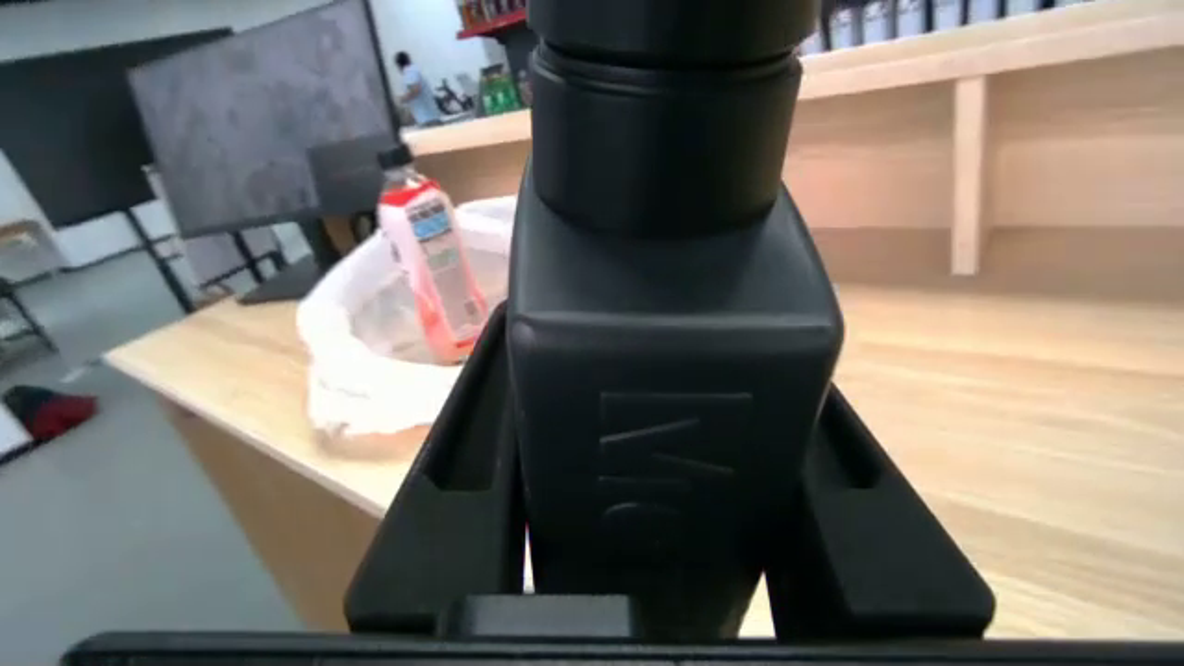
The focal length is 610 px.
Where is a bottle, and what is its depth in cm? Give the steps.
Position in the image: (417, 219)
Endpoints: (399, 264), (460, 240)
Apparent size = √((460 − 399)² + (264 − 240)²) = 66 px
Actual size ≈ 5.7 cm
Distance = focal length × actual size / apparent size = 610 × 5.7 / 66 = 52.7 cm
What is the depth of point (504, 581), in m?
0.068
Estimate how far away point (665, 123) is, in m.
0.062
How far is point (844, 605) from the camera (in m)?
0.065
